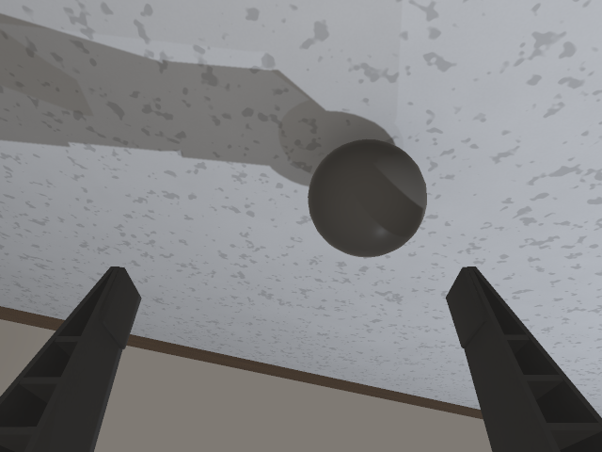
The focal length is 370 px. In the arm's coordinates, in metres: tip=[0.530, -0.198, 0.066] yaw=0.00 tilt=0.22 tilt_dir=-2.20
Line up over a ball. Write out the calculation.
Ball: pixel (367, 198)
Where the gripper would land: (313, 149)
Offset right in the picture ≈ 0.021 m
Offset up in the picture ≈ 0.016 m, ignoring height (the point only appears below the landing spot because of the viewpoint)
Picture right, in the arm's axes = (cos(yaw), sin(yaw)) = (cos(0.00), sin(0.00)) = (1.000, 0.000)
Picture up, in the arm's axes = (-sin(yaw), cos(yaw)) = (0.000, 1.000)
Move = offset right * picture right + offset up * picture up = 0.021 * (1.000, 0.000) + 0.016 * (0.000, 1.000) = (0.021, 0.016) m
New position = tip + move = (0.530, -0.198) + (0.021, 0.016) = (0.551, -0.182) m
Length of the move = sqrt(0.021^2 + 0.016^2) = 0.026 m
Already lined up (within 0.02 m)? 0.026 >= 0.02, so no
